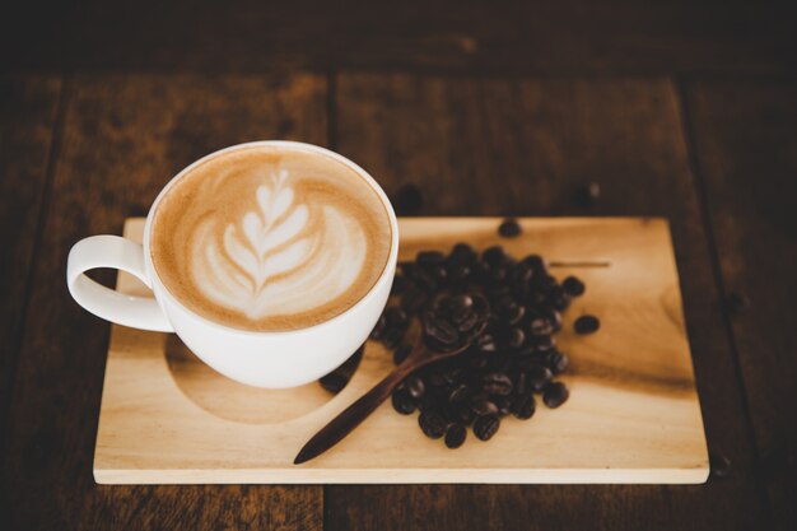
> What is the maximum extent of the wooden serving board, in inches? Round it.
~11 inches
> Is the breadth of the white coffee cup smaller than 1.6 inches?
no
> How wide is the cup rim, so I know how far to open the claw, in inches? Round it.
~4 inches
> Measure how far the wooden spoon at (374, 397) and the wooden serving board at (390, 447) are from each other. Report lengths in inches. Round it.
~1 inch
> How far do you reckon the white coffee cup at (217, 336) is from the cup rim at (288, 145), in inches? Round it.
~4 inches
